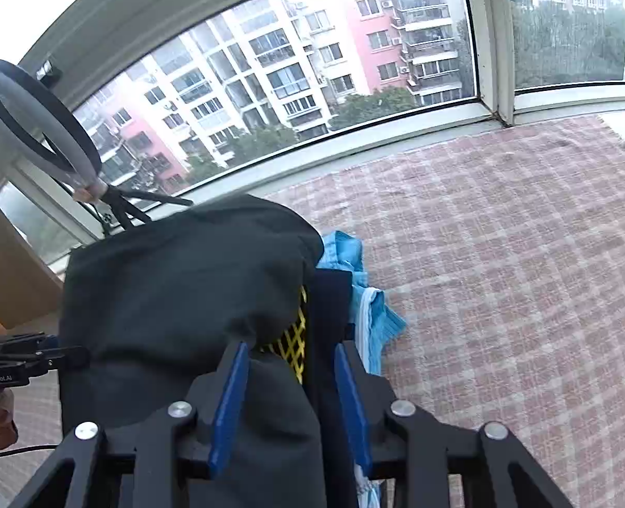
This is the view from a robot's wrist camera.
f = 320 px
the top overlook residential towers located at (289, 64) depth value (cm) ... 40.4
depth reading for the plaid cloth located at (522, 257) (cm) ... 31.3
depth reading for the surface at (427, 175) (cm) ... 42.6
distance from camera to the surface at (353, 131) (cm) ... 50.5
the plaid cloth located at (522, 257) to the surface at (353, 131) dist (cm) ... 33.0
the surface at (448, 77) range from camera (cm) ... 41.8
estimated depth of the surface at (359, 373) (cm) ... 9.3
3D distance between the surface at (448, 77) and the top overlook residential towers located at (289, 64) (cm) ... 24.7
